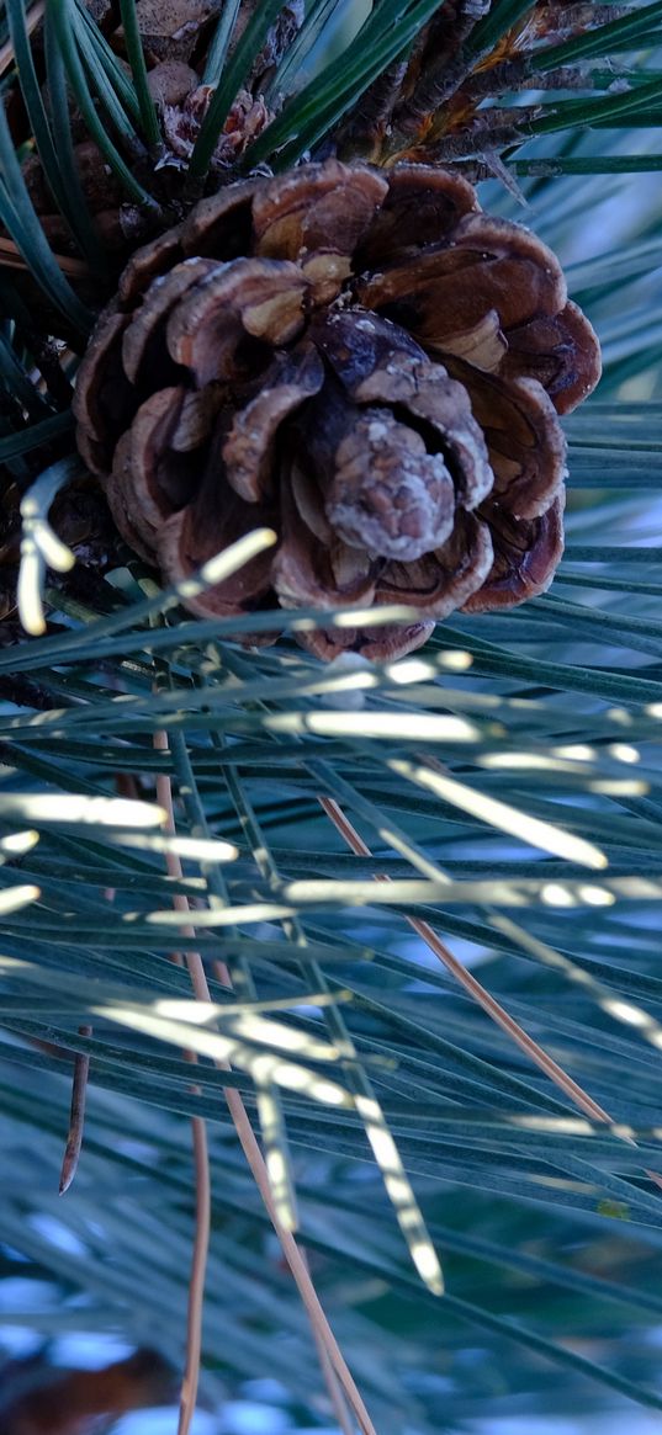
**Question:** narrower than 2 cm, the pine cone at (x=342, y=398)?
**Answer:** No

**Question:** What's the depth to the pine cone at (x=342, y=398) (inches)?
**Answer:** Approximately 7.8 in

